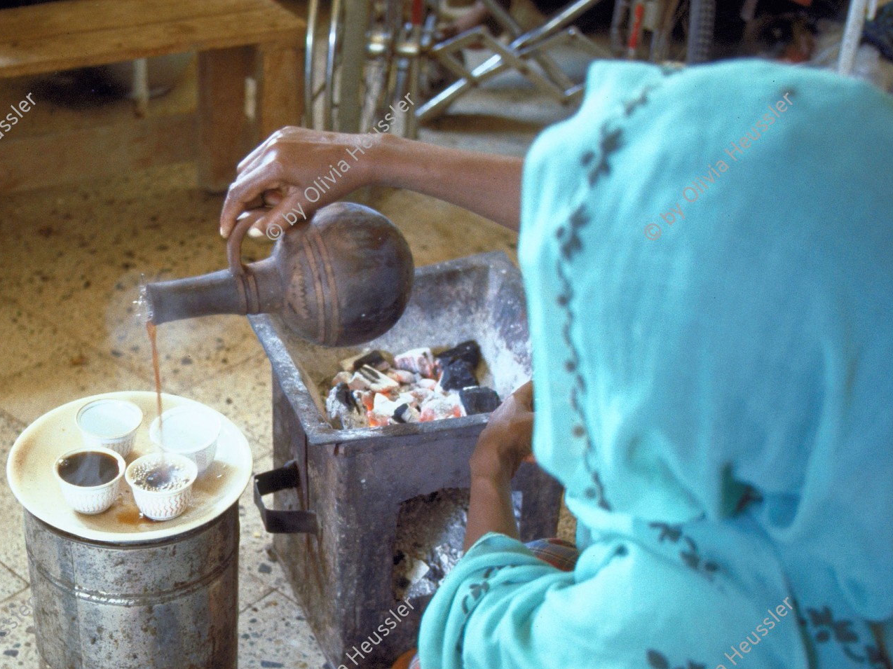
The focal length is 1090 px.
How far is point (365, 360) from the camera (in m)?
2.686
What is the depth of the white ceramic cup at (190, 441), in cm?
211.1
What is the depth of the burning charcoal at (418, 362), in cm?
265.2
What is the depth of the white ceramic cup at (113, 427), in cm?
212.1
